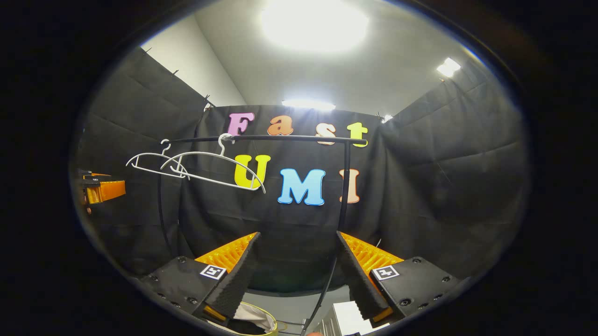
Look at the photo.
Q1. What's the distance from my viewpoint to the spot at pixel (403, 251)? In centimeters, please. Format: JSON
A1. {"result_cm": 64.5}

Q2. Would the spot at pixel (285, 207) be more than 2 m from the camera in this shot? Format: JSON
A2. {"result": false}

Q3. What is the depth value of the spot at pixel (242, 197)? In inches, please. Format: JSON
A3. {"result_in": 40.3}

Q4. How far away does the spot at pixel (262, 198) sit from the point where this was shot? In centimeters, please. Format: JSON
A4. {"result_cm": 103.6}

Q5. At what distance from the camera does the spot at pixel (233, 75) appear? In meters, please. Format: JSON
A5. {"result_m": 2.060}

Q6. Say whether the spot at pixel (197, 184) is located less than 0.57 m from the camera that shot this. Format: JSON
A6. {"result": false}

